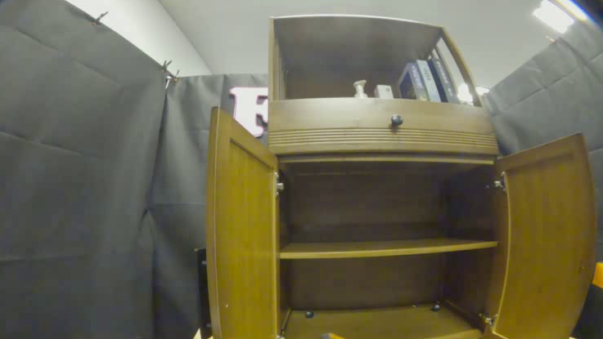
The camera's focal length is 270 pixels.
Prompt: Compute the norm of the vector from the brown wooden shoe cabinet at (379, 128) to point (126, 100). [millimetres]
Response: Roughly 1051 millimetres

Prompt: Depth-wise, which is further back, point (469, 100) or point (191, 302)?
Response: Point (191, 302)

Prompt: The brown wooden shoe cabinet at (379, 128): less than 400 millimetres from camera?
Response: No

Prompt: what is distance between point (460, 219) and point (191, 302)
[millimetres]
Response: Roughly 1143 millimetres

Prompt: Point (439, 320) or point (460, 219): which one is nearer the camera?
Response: Point (439, 320)

